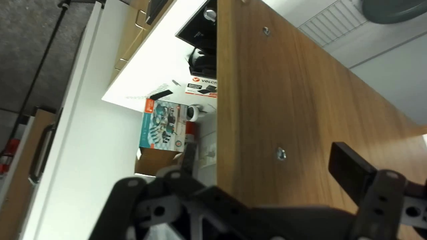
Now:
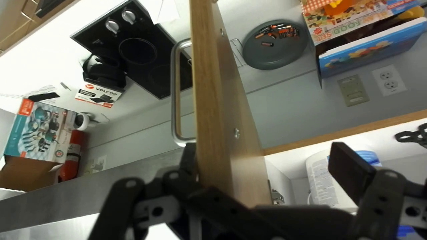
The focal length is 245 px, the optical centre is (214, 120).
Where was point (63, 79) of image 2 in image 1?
[173, 77]
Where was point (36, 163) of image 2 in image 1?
[163, 153]
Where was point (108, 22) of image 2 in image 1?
[206, 12]
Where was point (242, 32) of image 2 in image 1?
out of view
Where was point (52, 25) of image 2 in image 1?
[159, 28]
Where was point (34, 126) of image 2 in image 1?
[157, 121]
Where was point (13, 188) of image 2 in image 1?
[150, 174]
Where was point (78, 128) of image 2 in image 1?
[191, 119]
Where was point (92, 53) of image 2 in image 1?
[195, 47]
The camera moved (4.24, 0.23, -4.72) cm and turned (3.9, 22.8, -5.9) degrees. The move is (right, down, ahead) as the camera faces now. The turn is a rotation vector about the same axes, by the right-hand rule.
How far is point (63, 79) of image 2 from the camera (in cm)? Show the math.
In image 1: (173, 77)
Lens distortion: small
Corrected for the turn = (173, 77) rotated by (-3.9, -22.8, 5.9) degrees = (65, 79)
Disparity in x = 65 − 63 = 2 px, too small to triangulate
Depth by eye ≈ 106.4 cm
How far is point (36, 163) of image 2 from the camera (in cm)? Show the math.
In image 1: (163, 153)
Lens distortion: small
Corrected for the turn = (163, 153) rotated by (-3.9, -22.8, 5.9) degrees = (39, 166)
Disparity in x = 39 − 36 = 3 px, too small to triangulate
Depth by eye ≈ 111.0 cm
